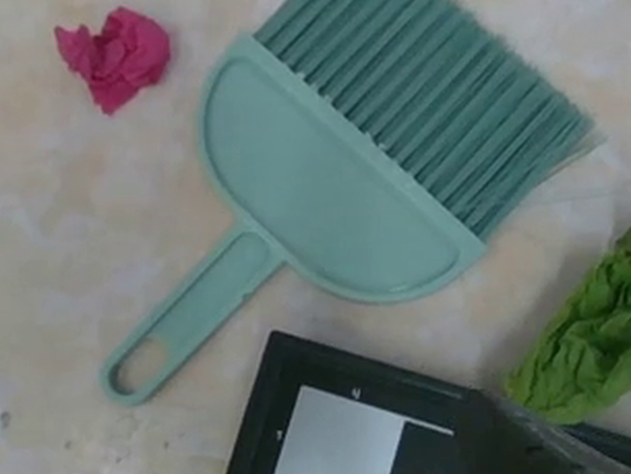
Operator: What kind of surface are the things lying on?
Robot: A pale, mottled beige surface
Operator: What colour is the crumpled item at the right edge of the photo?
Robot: The crumpled item at the right edge is green.
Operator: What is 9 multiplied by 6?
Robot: Nine multiplied by six is 54.
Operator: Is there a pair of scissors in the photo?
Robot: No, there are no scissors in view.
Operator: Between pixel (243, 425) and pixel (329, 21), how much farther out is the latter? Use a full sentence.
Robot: Taking pixel (243, 425) as the reference, pixel (329, 21) is farther away by 4.9 cm.
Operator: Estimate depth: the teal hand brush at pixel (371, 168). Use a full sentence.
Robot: Relative to the camera, the teal hand brush at pixel (371, 168) sits at a depth of 33.2 cm.
